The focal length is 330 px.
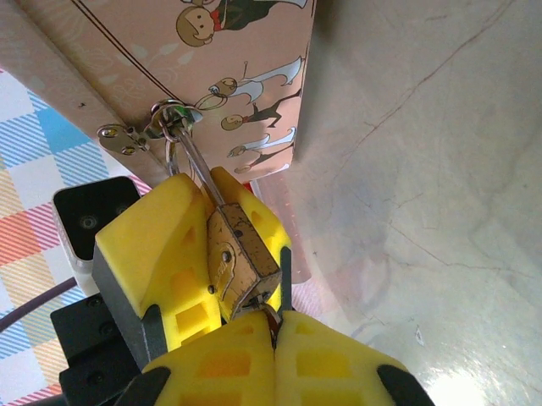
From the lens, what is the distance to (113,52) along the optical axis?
9.1cm

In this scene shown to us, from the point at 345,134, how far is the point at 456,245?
0.217 feet

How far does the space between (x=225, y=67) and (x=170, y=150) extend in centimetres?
3.9

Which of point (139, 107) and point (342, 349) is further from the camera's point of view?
point (139, 107)

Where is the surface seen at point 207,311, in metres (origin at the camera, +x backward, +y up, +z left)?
(-0.105, -0.034, 0.019)

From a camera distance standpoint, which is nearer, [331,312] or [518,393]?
[518,393]

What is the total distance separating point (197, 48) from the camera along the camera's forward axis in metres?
0.099

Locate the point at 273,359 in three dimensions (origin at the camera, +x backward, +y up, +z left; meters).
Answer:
(-0.066, -0.031, -0.001)

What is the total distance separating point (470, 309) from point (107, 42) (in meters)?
0.130

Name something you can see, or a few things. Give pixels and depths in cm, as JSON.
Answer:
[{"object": "small dark key", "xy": [269, 318], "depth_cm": 8.4}, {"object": "small brass padlock", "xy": [238, 258], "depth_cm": 9.4}]

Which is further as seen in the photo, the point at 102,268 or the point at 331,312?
the point at 331,312

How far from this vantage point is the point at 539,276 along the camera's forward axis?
0.073m

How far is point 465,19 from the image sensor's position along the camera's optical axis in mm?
68

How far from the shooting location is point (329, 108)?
0.485 feet

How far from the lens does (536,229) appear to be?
7.0 cm

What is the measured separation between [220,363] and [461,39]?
86mm

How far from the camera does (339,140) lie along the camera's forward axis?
0.151 m

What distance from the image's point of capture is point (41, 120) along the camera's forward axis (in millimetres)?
655
